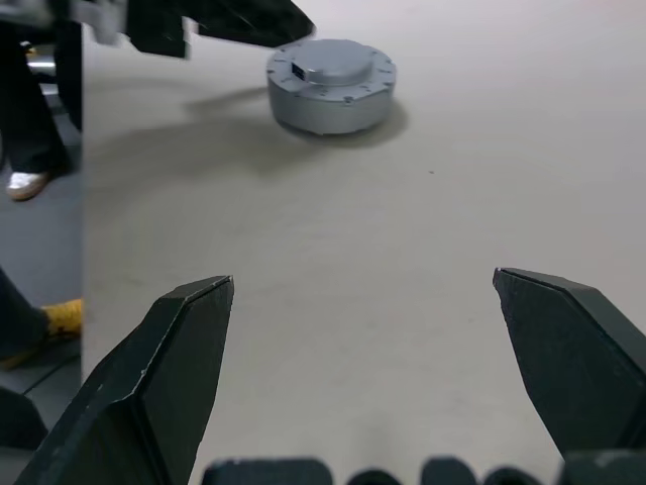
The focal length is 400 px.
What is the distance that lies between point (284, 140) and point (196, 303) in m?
0.208

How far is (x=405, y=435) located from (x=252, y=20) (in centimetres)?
23.5

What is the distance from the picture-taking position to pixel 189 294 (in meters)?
0.079

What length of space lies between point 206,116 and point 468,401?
253 mm

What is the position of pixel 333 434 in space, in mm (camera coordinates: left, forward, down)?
(-5, 140, 69)

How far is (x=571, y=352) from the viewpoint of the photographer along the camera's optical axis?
7.2cm

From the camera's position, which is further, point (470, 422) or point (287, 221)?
point (287, 221)

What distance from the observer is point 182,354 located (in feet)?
0.231

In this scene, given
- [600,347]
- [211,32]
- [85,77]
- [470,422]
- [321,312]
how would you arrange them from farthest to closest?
[85,77] > [211,32] > [321,312] > [470,422] > [600,347]

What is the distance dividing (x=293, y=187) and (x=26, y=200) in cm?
110.7

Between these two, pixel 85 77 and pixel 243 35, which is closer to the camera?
pixel 243 35

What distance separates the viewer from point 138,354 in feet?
0.209

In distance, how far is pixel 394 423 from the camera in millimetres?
141

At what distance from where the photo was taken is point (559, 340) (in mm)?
76

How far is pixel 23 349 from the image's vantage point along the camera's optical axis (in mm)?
773

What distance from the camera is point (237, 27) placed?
0.236m

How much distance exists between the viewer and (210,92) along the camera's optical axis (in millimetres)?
313

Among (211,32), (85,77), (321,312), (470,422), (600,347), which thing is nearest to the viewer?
(600,347)

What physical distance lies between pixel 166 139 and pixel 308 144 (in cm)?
9.8

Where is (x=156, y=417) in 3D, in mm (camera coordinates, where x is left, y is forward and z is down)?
(25, 61, 27)

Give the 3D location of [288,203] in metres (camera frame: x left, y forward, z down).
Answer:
(0.018, 0.226, -0.023)

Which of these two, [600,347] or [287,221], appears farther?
[287,221]

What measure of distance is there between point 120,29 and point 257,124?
0.100 meters
